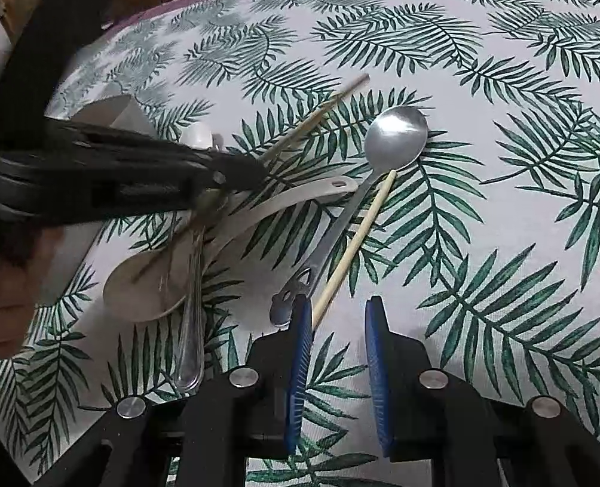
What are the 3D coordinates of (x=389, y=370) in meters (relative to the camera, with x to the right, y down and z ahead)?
(0.022, 0.032, 0.087)

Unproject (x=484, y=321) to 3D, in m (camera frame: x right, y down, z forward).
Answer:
(0.087, 0.039, 0.157)

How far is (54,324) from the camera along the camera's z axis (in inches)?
9.78

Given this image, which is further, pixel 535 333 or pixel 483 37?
pixel 483 37

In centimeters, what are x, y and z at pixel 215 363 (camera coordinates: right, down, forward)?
(-4.7, 6.6, 19.1)

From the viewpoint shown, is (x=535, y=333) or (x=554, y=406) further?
(x=535, y=333)

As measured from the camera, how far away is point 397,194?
0.22m

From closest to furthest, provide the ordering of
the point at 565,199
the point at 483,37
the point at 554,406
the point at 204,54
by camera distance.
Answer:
the point at 554,406 → the point at 565,199 → the point at 483,37 → the point at 204,54

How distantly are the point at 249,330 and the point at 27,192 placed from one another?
135 millimetres

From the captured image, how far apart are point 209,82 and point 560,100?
0.36 meters

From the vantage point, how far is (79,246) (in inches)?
10.78

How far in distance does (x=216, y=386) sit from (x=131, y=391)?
0.16 metres

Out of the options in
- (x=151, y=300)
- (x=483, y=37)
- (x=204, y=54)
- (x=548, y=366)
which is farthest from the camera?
(x=204, y=54)

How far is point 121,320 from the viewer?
0.751ft

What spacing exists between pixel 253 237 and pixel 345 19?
31.8 cm

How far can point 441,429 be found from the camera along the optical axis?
6.6 cm

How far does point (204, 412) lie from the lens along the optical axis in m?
0.07

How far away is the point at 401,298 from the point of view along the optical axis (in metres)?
0.18

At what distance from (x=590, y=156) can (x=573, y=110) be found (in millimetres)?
52

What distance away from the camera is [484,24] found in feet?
0.99

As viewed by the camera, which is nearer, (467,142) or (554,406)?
(554,406)

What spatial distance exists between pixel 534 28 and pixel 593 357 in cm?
33.8

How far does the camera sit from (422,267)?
18.4 cm
